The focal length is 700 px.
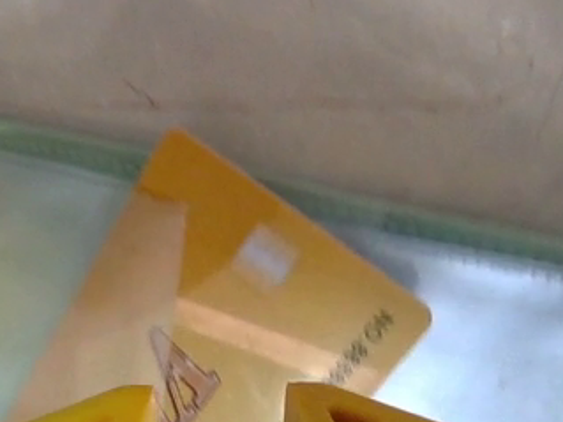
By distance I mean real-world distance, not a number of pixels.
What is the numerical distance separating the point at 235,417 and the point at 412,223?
0.047 metres

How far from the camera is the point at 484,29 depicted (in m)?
0.112

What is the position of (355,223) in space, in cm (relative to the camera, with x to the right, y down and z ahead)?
(1.3, 0.2, 12.4)

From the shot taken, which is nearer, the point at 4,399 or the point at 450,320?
the point at 450,320

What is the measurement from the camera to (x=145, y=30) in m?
0.123

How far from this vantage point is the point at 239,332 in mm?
123

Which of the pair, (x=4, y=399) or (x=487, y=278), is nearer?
(x=487, y=278)

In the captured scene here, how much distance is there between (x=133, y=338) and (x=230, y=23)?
0.061 metres

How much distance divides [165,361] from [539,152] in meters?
0.075

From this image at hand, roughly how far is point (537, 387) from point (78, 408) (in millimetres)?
75

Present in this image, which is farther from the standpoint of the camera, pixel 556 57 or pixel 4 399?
pixel 4 399

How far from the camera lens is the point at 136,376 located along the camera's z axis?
133mm

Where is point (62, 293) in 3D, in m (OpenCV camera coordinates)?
(-0.046, 0.017, 0.142)

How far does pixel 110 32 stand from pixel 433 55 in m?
0.058

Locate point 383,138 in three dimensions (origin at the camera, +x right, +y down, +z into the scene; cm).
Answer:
(1.7, -1.2, 12.0)

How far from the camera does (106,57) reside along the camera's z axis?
0.126 metres

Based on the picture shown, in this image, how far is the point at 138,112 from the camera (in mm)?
128

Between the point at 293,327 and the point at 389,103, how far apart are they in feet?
0.135

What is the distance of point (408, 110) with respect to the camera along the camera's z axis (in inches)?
4.66

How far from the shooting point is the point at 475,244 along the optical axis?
0.395 feet

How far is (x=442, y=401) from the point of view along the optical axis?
0.122 meters
